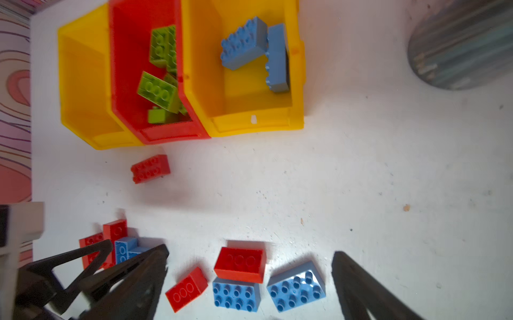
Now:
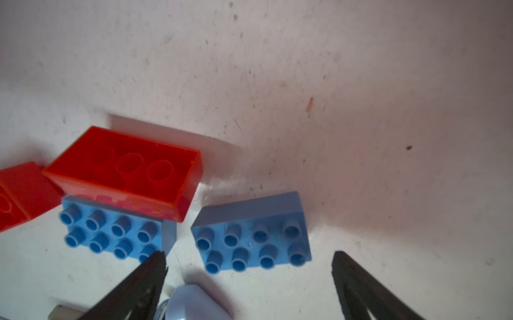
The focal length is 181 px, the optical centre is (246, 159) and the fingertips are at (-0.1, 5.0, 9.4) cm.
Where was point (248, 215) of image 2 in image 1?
[290, 275]
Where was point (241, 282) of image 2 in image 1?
out of view
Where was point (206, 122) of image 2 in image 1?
[263, 235]
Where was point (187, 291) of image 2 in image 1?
out of view
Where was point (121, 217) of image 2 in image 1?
[236, 286]
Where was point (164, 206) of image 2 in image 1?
[255, 275]
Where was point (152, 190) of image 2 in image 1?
[249, 269]
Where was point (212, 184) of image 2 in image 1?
[272, 264]
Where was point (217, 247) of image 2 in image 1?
[280, 295]
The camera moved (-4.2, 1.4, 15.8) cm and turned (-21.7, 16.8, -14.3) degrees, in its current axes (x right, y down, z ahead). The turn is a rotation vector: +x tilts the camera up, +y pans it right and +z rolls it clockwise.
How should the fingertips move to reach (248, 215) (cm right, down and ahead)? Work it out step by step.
Match in image 1: (290, 275)
Lens distortion: small, but non-square pixels can throw off triangulation
Depth by eye ≈ 9.9 cm
Right of the camera ≈ 0.1 cm
Down from the camera ≈ 2.9 cm
Offset = (right, down, depth) - fingertips = (0.1, 2.9, 9.9) - (-0.1, 5.0, 9.4) = (0.2, -2.1, 0.5) cm
Would closing now pinch that exact spot? maybe
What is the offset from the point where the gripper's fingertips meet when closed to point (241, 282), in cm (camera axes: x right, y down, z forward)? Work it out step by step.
Match in image 1: out of view, so can't triangulate
Depth by eye ≈ 13.6 cm
Right of the camera ≈ -0.3 cm
Down from the camera ≈ 8.7 cm
Offset = (right, down, depth) - fingertips = (-0.3, 8.7, 13.6) - (-0.1, 5.0, 9.4) = (-0.2, 3.7, 4.2) cm
Would closing now pinch that exact spot? no
